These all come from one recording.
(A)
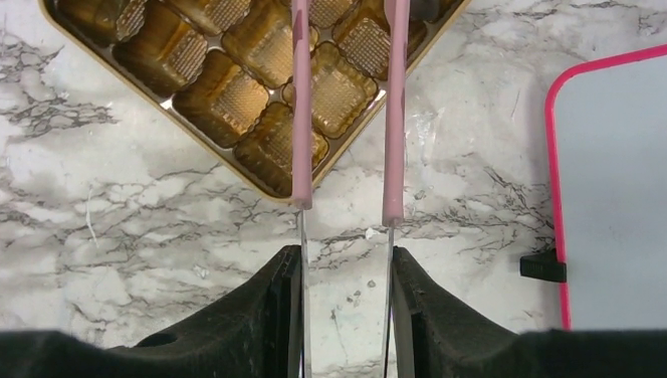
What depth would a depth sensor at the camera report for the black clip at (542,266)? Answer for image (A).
It's 28.1 centimetres away.

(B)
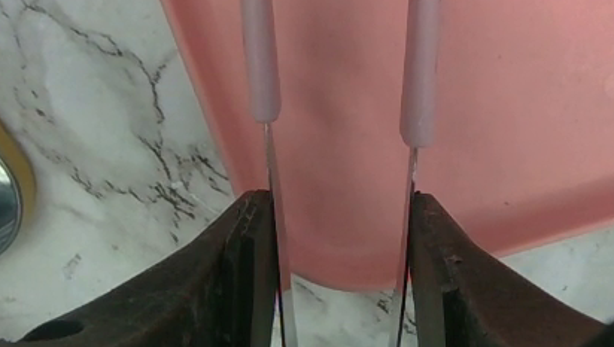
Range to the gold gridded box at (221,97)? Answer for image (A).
About 29.4 centimetres.

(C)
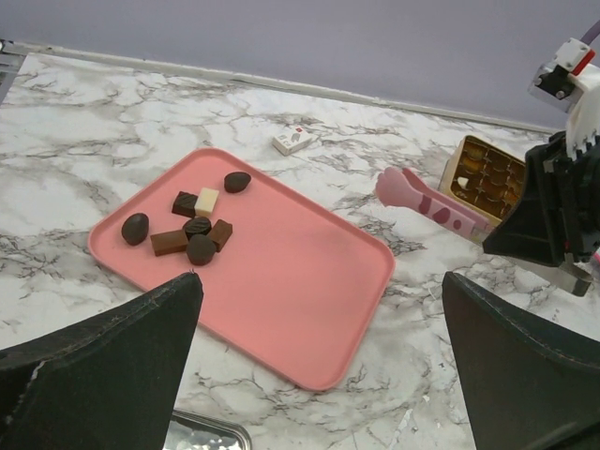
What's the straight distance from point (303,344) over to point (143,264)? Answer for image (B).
Approximately 5.6 centimetres.

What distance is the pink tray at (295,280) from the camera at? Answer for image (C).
47.7 centimetres from the camera.

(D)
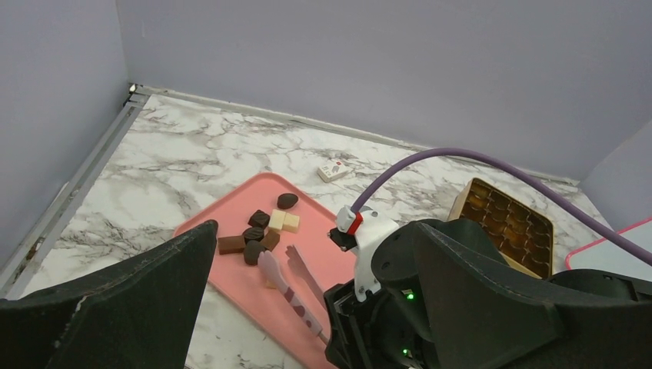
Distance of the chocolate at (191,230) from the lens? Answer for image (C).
Approximately 47.0 centimetres.

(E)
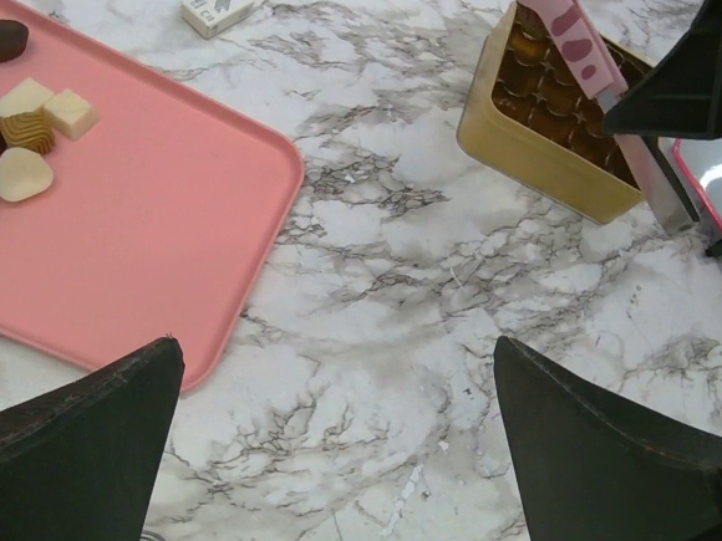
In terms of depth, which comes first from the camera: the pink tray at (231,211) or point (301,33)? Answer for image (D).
The pink tray at (231,211) is the nearer one.

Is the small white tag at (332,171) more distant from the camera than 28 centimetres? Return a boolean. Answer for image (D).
True

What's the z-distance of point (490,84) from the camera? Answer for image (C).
About 79.2 centimetres.

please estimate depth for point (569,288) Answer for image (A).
About 28.3 centimetres.

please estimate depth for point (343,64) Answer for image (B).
That's 18.0 centimetres.

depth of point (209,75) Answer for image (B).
Approximately 18.2 centimetres.

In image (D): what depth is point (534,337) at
Looks like 6.3 centimetres.

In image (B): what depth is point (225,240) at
Close to 11.2 centimetres.

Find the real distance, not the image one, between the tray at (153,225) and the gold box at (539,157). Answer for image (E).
Estimated: 32.9 centimetres.

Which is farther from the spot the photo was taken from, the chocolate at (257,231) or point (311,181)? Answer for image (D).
Point (311,181) lies farther out.

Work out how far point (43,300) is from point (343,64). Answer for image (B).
12.1 centimetres

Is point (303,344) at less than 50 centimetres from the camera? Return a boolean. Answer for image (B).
True

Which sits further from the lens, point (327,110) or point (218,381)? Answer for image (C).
Farther: point (327,110)

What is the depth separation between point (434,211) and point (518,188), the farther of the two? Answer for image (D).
It's 15.1 centimetres farther away.

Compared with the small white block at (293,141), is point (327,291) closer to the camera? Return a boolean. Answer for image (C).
True

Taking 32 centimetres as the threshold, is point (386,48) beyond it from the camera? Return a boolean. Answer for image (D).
True

